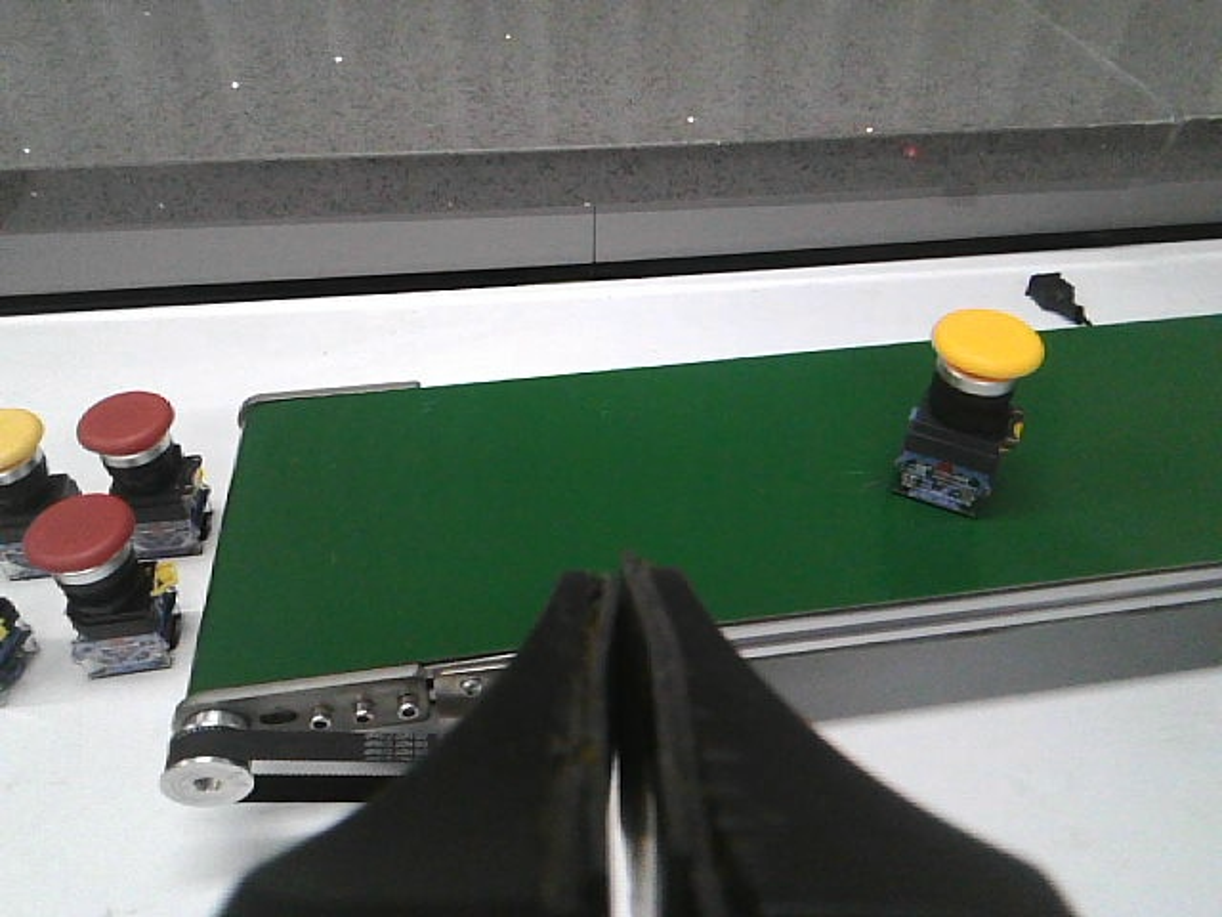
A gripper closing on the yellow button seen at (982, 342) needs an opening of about 0.037 meters.
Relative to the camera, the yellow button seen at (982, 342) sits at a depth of 0.341 meters.
